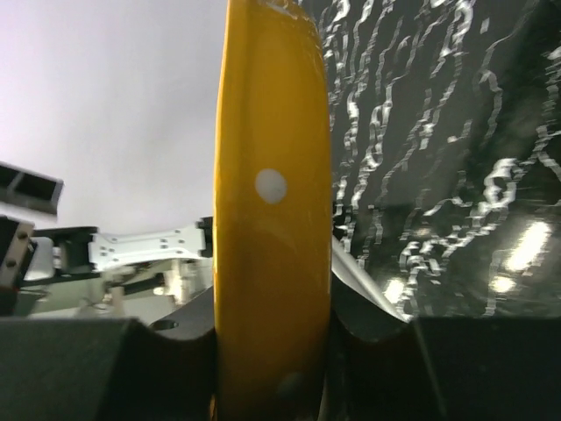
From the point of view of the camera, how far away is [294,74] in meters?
0.077

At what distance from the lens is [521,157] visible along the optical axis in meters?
0.268

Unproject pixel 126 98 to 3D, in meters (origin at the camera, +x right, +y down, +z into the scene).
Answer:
(-0.324, -0.238, 0.701)

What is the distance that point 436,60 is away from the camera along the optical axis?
33.0cm

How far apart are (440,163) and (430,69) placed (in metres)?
0.094

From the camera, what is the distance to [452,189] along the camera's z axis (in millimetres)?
324

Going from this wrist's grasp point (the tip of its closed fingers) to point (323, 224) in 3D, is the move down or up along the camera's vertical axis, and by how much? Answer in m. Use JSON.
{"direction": "up", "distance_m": 0.017}

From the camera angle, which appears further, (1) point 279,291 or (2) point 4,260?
(2) point 4,260

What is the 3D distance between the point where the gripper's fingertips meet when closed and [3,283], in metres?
0.205

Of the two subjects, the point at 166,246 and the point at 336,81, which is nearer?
the point at 336,81

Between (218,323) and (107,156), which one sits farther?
(107,156)

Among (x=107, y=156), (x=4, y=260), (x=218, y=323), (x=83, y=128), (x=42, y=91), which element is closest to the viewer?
(x=218, y=323)

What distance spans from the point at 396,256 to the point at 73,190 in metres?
0.708

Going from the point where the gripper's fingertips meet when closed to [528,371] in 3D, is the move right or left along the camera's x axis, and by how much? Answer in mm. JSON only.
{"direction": "right", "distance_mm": 30}

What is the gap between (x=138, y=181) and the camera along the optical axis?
810mm

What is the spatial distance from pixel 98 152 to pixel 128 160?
62 mm

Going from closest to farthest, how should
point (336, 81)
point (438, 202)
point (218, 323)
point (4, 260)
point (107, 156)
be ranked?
point (218, 323) < point (4, 260) < point (438, 202) < point (336, 81) < point (107, 156)

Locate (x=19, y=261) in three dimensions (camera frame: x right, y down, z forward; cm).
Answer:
(-18.3, 3.3, 23.4)

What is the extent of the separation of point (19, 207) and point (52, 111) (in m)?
0.601

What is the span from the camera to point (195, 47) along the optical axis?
0.700 m

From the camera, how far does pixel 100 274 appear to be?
0.582 m

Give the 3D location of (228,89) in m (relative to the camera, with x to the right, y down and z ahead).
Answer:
(-0.012, -0.027, 0.075)

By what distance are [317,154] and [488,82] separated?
283mm

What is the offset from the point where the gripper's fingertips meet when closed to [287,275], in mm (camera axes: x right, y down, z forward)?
(2, -5, -71)

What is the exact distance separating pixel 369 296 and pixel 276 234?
0.396 meters

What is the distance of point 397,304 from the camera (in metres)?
0.117

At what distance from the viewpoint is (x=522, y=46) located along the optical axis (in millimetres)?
261
